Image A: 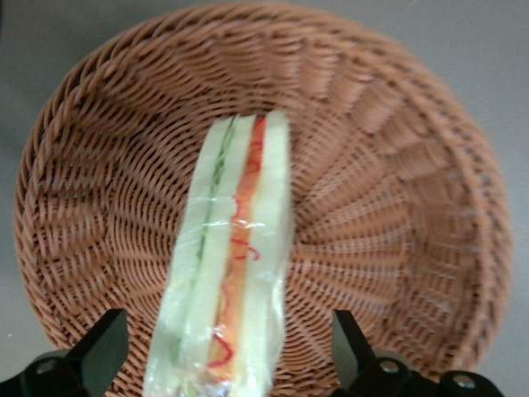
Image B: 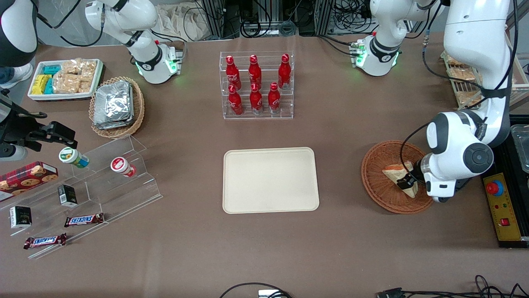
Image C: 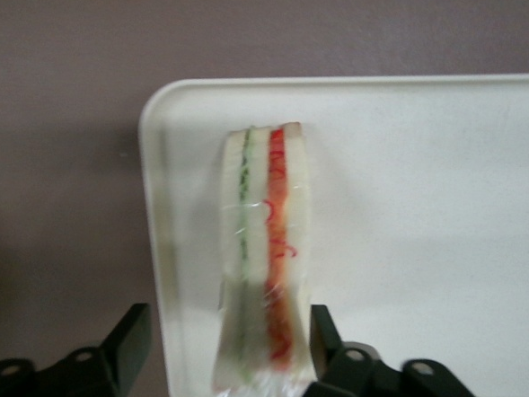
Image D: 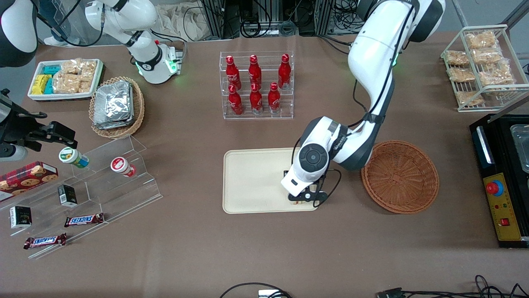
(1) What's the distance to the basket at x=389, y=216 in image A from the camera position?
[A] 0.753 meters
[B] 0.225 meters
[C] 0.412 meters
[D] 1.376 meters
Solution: [B] 0.225 meters
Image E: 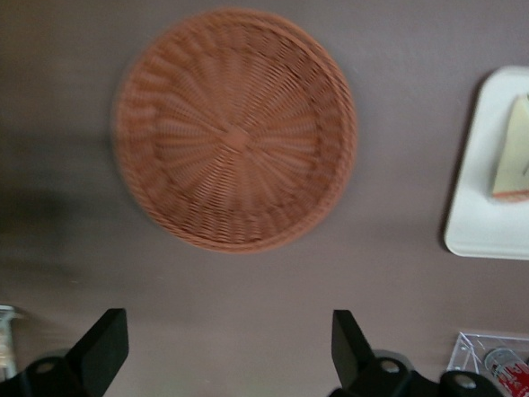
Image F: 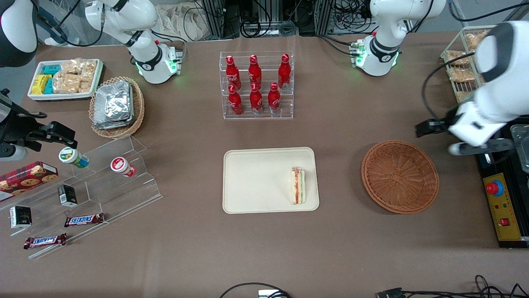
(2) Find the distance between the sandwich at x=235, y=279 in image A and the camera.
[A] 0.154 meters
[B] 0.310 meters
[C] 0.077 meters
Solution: [A] 0.154 meters
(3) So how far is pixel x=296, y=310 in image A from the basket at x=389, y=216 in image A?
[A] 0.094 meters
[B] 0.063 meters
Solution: [A] 0.094 meters
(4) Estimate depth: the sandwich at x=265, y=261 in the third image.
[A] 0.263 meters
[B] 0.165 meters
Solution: [B] 0.165 meters
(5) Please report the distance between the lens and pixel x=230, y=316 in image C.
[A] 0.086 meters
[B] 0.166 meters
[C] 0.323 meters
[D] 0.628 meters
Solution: [B] 0.166 meters
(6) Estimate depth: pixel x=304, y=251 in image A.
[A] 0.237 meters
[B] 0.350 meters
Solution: [A] 0.237 meters
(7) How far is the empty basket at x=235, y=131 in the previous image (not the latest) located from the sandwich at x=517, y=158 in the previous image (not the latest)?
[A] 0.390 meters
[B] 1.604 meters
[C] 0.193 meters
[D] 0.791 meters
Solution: [A] 0.390 meters
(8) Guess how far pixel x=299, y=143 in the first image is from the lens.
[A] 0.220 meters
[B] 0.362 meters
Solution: [A] 0.220 meters
